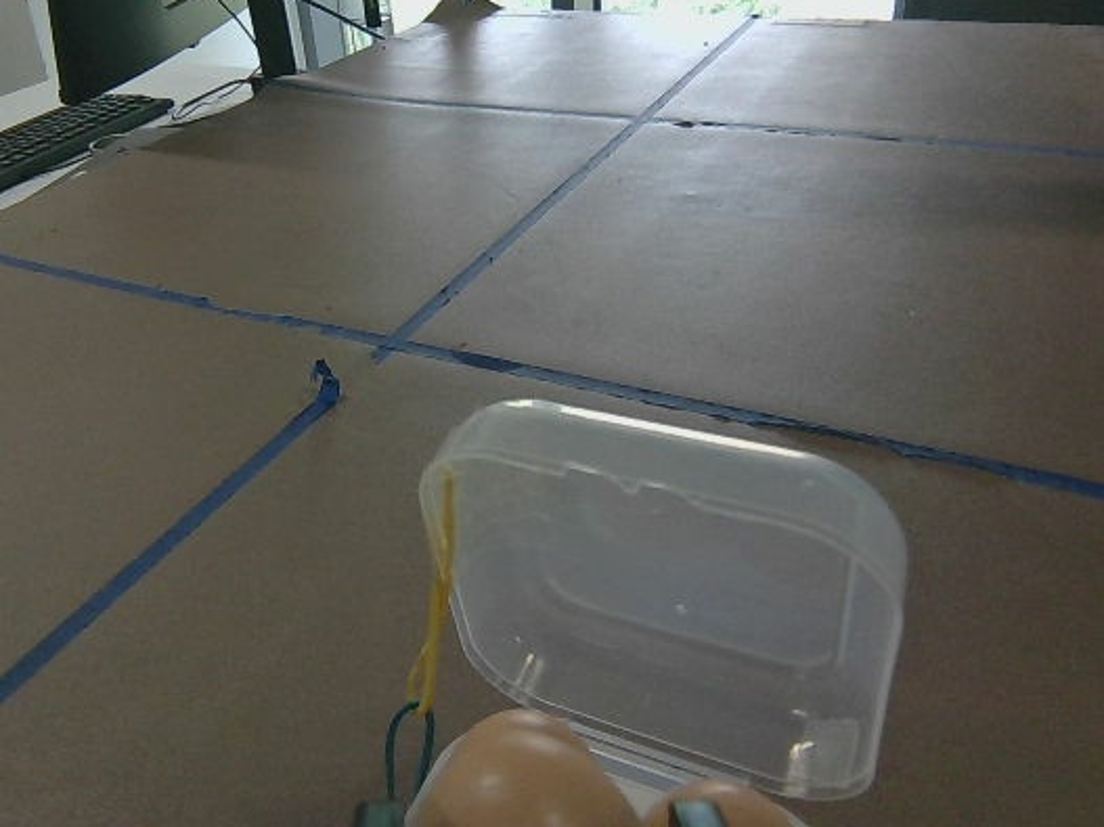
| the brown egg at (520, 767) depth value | 6.5 inches |
